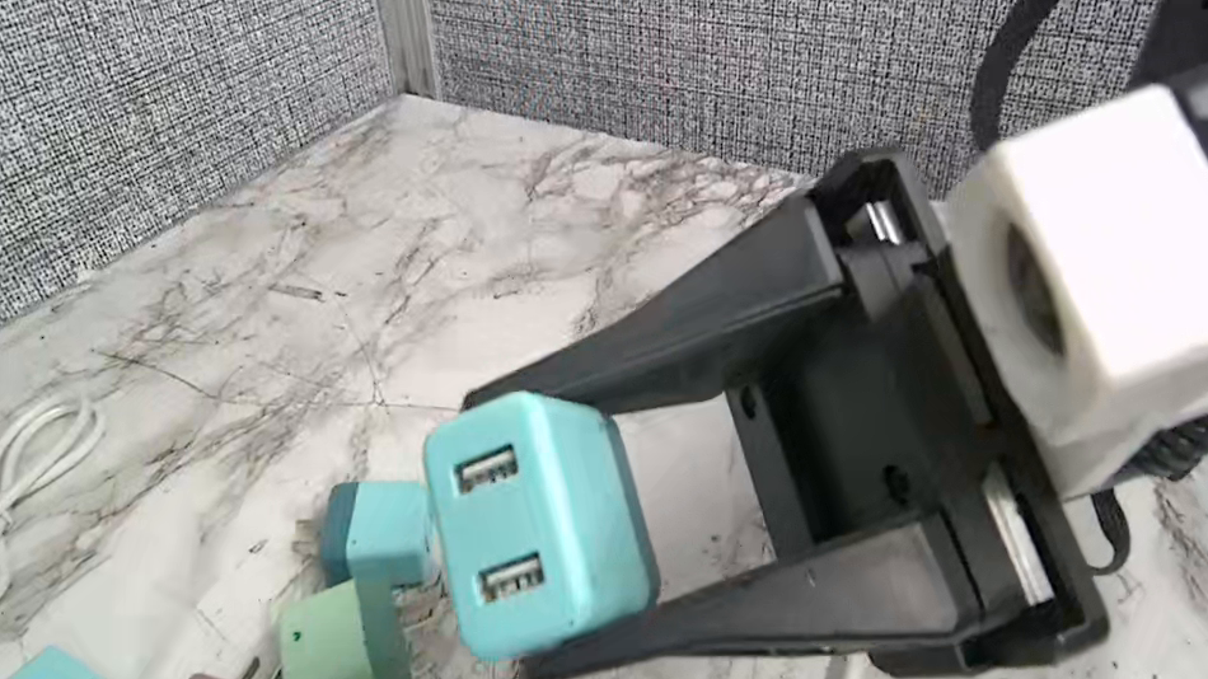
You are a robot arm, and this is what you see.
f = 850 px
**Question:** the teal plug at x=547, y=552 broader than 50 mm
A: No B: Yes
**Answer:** A: No

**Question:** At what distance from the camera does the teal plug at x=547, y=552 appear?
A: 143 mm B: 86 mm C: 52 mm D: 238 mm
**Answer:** A: 143 mm

